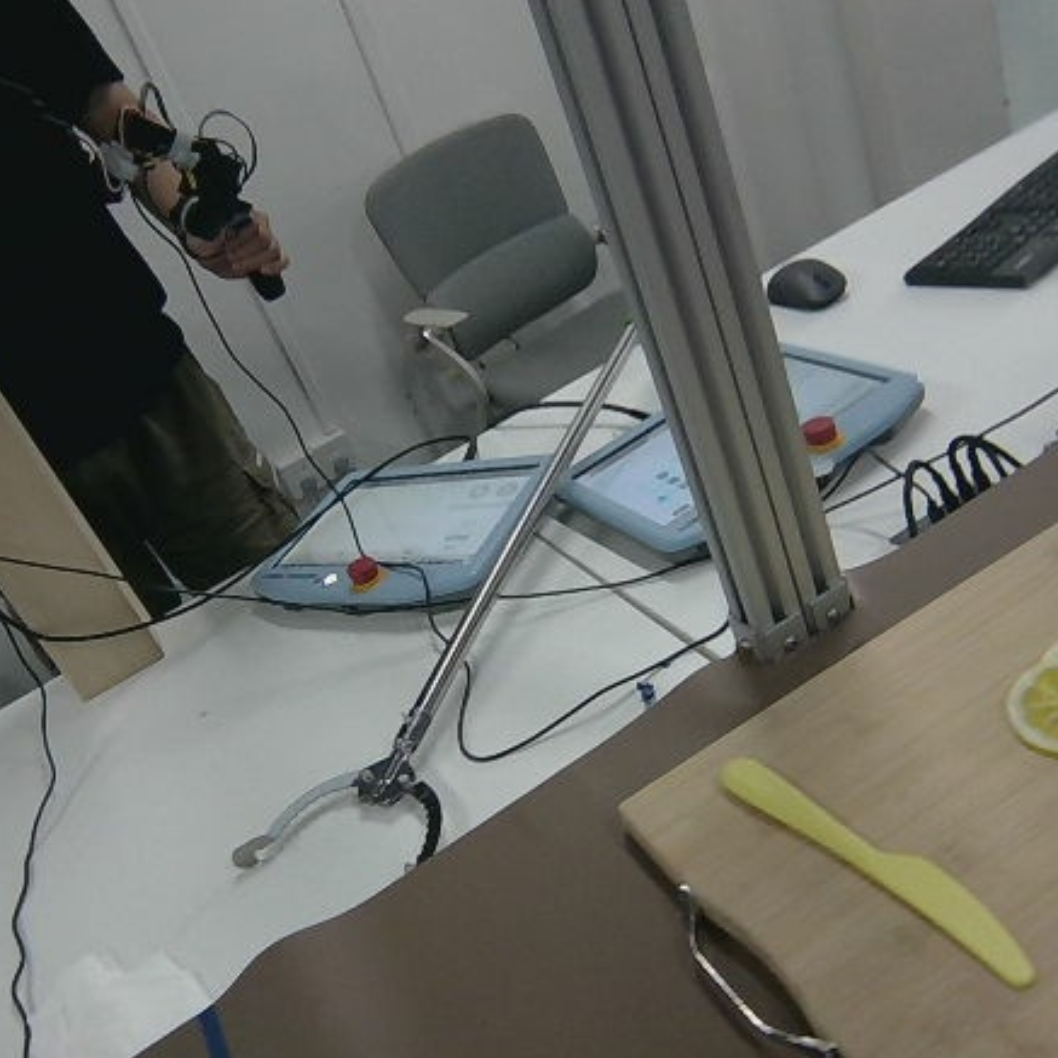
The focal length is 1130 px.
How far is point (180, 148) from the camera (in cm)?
105.1
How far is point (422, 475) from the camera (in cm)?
121.8
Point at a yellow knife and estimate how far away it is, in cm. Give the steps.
Location: (904, 875)
Edge pixels: (734, 761), (1029, 964)
Apparent size = sqrt((1029 - 734)^2 + (964 - 761)^2) = 358 px
True size: about 16.3 cm
Depth = focal length * true size / apparent size = 1130 * 16.3 / 358 = 51.4 cm
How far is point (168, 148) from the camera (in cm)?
104.4
